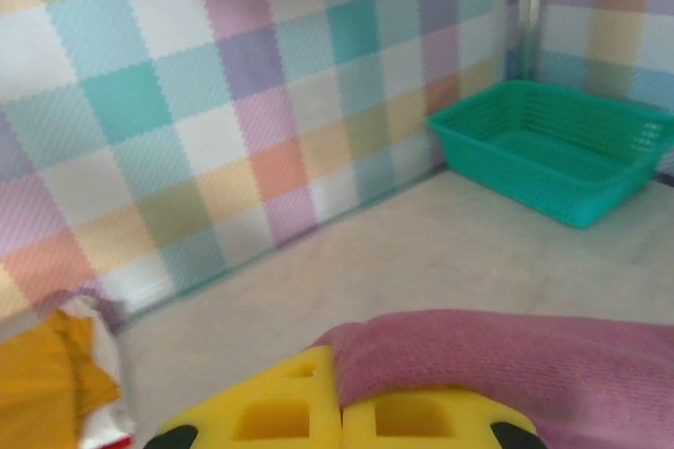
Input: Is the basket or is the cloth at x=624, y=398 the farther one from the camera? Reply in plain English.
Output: Probably the basket.
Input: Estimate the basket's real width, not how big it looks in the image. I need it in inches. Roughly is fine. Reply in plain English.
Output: It's about 14 inches across.
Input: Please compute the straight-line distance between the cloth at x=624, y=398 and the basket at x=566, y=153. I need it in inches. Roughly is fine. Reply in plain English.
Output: Just about 35 inches.
